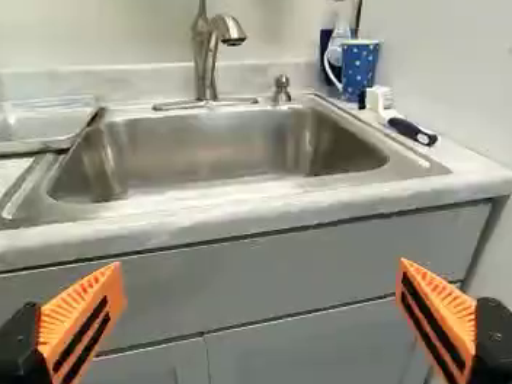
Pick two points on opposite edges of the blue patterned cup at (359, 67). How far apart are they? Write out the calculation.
Physical size ≈ 14.0 cm
Edge pixels: (357, 101), (361, 40)
Size in the image = √((361 − 357)² + (101 − 40)²) = 61 px
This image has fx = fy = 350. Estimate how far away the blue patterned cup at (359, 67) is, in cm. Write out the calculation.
Depth = focal length × physical size ÷ size in the image = 350 × 14.0 ÷ 61 = 80.3 cm
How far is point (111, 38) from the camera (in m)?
0.847
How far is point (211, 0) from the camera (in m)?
0.862
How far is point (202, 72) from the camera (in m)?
0.806
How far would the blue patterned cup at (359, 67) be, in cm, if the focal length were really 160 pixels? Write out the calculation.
Depth = focal length × physical size ÷ size in the image = 160 × 14.0 ÷ 61 = 36.7 cm
